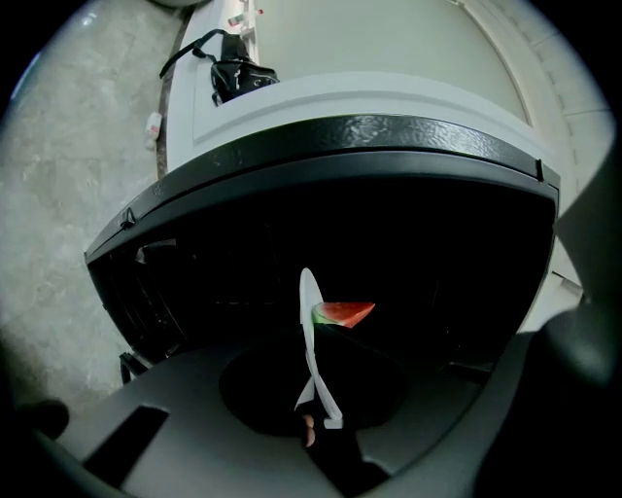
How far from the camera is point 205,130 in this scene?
0.393m

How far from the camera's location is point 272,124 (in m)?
0.375

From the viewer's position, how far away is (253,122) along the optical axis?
1.237 ft

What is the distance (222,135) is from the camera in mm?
398
